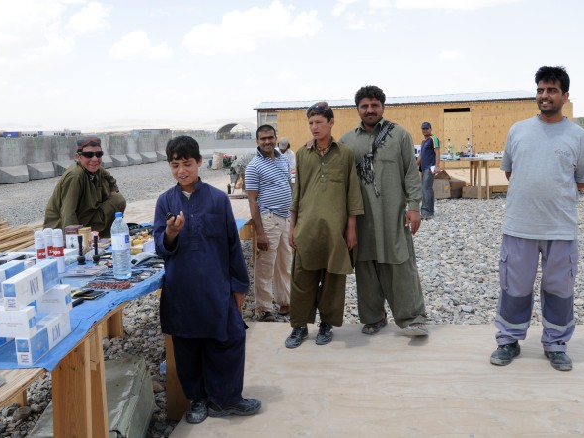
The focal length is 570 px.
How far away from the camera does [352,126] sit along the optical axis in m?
20.5

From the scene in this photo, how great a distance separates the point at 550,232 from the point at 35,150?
2308cm

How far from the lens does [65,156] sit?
24.8 meters

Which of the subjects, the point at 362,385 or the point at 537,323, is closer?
the point at 362,385

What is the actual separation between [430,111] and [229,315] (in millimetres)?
17884

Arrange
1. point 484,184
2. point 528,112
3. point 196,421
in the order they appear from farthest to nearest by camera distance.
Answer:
point 528,112
point 484,184
point 196,421

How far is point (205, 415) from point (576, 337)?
112 inches

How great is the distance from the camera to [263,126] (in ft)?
17.2

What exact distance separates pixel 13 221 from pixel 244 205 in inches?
243

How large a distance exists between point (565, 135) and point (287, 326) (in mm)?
2553

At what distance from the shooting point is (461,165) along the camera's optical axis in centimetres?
2038

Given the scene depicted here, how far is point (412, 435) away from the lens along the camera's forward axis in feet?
9.94

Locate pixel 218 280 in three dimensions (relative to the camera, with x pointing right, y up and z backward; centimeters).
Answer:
(-40, -34, -312)

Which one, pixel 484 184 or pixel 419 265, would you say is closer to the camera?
pixel 419 265

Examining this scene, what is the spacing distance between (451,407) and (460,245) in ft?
20.1

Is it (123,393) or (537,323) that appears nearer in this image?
(123,393)

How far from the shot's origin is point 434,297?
253 inches

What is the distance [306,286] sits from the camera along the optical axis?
13.9 ft

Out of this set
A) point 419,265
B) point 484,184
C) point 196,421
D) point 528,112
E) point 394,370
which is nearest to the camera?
point 196,421

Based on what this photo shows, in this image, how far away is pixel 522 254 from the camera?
12.2ft

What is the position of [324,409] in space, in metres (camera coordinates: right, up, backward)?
(0.19, -1.12, -3.34)

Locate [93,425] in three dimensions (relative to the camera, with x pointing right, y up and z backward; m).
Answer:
(-1.01, -1.05, -2.87)

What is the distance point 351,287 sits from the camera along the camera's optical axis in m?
7.15
